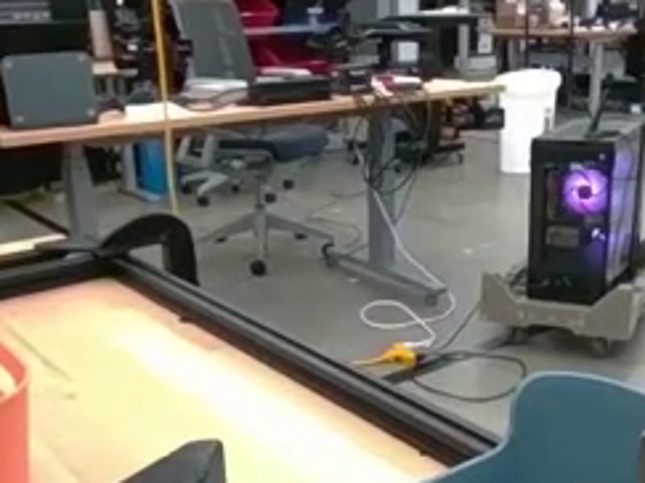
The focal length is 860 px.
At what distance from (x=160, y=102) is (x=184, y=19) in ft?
2.821

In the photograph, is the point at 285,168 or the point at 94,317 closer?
the point at 94,317

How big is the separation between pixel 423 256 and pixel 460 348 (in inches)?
41.12

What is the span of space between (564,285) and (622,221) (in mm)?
279

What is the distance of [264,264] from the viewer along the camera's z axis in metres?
3.725

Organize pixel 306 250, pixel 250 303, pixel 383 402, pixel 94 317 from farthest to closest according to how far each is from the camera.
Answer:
pixel 306 250 > pixel 250 303 > pixel 94 317 > pixel 383 402

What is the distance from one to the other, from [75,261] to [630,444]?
58.8 cm

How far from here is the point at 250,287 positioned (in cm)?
353.9

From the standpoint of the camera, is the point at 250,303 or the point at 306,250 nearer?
the point at 250,303

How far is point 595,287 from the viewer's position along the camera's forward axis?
2.716 metres

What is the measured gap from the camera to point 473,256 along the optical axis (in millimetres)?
3794

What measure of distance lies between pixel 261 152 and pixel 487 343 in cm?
191.2

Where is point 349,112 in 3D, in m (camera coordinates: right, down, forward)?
(0.092, -0.432, 2.982)

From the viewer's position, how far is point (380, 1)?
570.3 cm

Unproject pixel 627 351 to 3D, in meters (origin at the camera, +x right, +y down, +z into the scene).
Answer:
(0.996, 0.362, 2.741)

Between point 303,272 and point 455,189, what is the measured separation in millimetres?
1658

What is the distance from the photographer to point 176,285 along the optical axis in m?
0.733

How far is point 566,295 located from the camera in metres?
2.775

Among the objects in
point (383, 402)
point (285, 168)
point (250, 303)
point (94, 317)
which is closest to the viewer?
point (383, 402)

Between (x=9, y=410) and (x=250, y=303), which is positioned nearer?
(x=9, y=410)

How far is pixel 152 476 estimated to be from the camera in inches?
3.51

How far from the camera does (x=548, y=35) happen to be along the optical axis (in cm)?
554.7

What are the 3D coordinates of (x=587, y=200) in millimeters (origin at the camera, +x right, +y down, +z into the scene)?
(823, -122, 2654)
